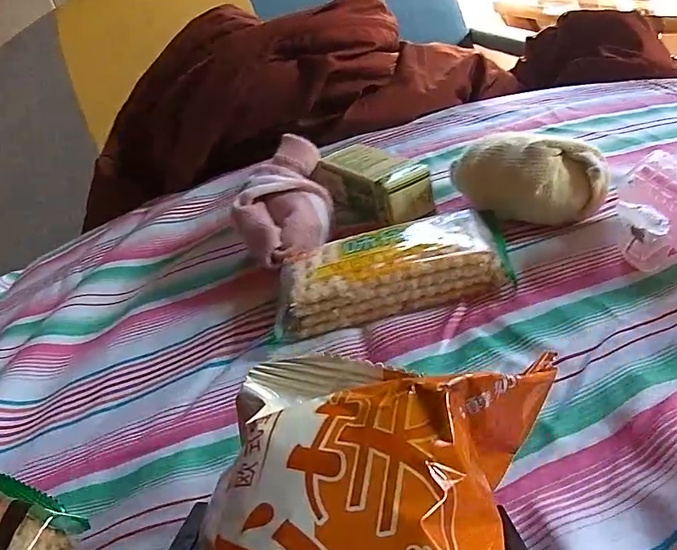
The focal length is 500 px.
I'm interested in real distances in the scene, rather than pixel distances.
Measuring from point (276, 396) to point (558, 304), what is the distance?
0.422 feet

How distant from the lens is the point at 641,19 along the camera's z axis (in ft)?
1.338

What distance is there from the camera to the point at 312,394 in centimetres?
10.7

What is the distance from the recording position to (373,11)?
0.400 meters

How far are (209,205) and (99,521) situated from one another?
268mm

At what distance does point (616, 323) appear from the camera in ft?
0.552

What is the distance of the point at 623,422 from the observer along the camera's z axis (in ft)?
0.424

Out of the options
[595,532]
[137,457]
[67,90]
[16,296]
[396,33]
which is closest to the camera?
[595,532]

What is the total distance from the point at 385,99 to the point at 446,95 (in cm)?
5.8

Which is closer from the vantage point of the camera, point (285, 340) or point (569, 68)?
point (285, 340)

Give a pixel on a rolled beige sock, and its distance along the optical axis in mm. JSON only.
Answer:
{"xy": [530, 178], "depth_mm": 217}

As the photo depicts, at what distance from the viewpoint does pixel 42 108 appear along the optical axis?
34.18 inches

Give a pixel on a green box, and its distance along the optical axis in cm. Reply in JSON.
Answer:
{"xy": [379, 182], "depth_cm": 25.5}

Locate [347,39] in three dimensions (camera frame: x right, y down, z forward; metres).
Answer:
(0.007, -0.192, 0.376)

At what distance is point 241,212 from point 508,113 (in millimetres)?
248

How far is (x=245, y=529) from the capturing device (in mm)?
74

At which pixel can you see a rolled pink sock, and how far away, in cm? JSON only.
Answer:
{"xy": [281, 210], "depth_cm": 24.9}

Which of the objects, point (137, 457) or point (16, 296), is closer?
point (137, 457)

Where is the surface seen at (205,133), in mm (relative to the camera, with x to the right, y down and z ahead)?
(-104, -117, 384)

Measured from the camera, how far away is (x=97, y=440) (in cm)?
19.4
